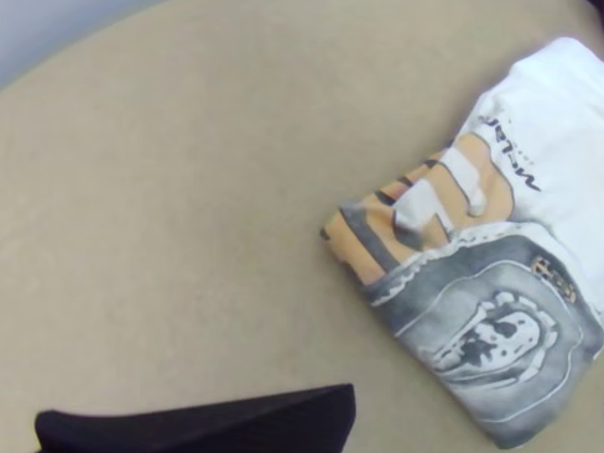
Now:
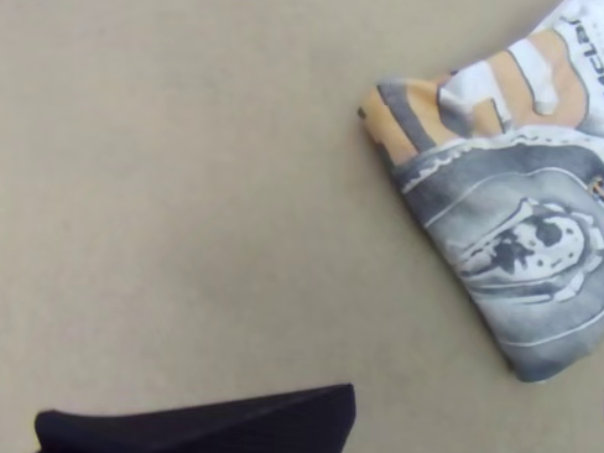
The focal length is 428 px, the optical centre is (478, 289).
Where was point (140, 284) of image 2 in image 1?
out of view
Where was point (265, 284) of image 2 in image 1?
hidden
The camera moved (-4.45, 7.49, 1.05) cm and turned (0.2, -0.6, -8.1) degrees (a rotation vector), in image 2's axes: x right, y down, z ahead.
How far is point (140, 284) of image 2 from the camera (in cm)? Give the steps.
In image 1: out of view, so can't triangulate
Depth by eye ≈ 15.8 cm
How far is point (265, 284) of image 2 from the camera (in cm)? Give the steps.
In image 1: hidden, so can't triangulate
Depth by eye ≈ 19.1 cm
